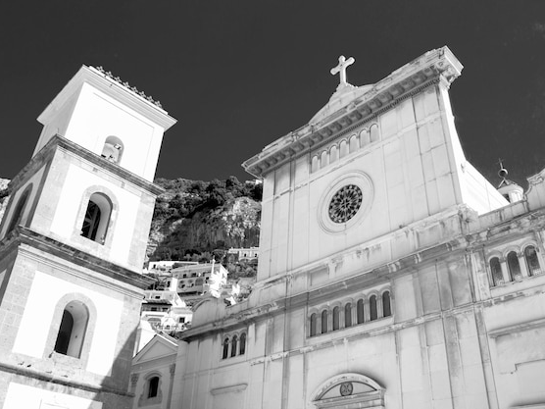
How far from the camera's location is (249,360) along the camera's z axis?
20123 millimetres

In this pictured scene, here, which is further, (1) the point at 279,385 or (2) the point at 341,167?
(2) the point at 341,167

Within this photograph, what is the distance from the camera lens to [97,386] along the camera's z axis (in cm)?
1702

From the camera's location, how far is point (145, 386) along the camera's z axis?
80.4 feet

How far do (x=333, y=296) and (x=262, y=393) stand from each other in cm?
443

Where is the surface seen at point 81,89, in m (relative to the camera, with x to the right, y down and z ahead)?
(-8.19, -4.93, 22.06)

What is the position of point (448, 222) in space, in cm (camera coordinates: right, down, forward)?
(576, 58, 1682)

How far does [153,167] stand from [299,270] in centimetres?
807

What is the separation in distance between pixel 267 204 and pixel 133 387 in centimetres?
1116

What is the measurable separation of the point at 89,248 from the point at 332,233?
936 cm

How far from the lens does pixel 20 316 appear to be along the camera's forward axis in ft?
52.4

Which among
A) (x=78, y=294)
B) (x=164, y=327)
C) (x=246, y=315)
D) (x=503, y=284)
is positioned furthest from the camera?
(x=164, y=327)

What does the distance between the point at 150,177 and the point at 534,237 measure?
15.4 metres

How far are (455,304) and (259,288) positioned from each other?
9.05 meters

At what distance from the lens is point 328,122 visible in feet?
76.7

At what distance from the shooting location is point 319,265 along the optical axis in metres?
20.1

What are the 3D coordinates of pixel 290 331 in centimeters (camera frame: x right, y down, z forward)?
(69, 478, 1941)

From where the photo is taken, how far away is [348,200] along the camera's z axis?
836 inches

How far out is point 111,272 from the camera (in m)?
19.0

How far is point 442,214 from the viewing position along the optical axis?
17167 mm

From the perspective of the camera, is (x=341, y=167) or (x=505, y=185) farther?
(x=505, y=185)

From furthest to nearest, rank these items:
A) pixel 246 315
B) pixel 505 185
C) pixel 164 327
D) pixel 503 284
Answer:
1. pixel 164 327
2. pixel 505 185
3. pixel 246 315
4. pixel 503 284

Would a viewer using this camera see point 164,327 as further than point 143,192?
Yes
